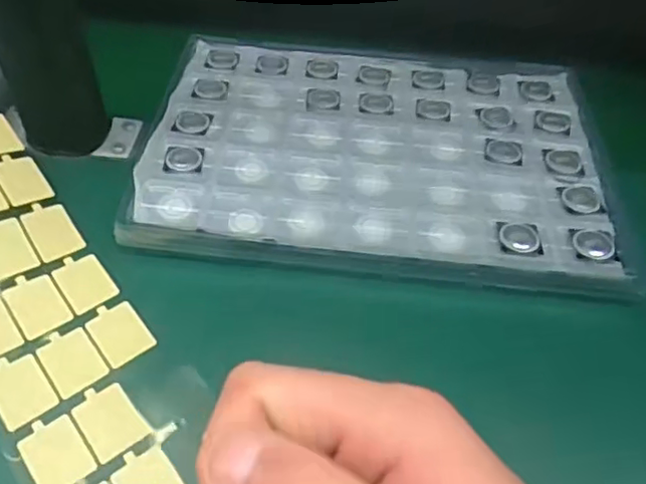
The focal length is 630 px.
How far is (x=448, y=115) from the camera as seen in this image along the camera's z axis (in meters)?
0.475

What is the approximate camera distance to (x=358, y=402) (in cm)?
14.2

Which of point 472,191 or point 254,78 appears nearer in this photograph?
point 472,191

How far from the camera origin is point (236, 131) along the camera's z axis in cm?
44.2

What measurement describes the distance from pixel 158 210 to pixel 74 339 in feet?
0.307

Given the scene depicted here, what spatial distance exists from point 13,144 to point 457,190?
0.963ft

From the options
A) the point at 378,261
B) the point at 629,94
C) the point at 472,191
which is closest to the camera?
the point at 378,261

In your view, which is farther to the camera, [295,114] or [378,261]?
[295,114]

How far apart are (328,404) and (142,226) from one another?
10.08 inches

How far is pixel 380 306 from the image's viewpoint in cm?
38.5

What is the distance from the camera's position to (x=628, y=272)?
38.1 cm

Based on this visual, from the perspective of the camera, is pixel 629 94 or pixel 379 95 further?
pixel 629 94

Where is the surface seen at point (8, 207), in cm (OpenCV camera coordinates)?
(-19.0, -2.1, 36.9)

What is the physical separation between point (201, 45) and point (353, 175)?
192 mm

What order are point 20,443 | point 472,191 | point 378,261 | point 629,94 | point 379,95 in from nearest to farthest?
1. point 20,443
2. point 378,261
3. point 472,191
4. point 379,95
5. point 629,94

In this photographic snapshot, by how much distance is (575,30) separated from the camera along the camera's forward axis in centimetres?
114.8

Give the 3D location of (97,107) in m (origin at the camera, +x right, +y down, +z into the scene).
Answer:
(-0.157, -0.094, 0.428)

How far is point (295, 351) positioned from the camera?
1.272 ft

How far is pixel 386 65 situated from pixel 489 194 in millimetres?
163

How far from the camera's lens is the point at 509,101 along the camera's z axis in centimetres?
49.7

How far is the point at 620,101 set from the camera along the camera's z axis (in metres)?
1.140

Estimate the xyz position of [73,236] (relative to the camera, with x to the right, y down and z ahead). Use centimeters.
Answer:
(-15.4, -0.3, 37.8)

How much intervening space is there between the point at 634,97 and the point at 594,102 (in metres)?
0.072
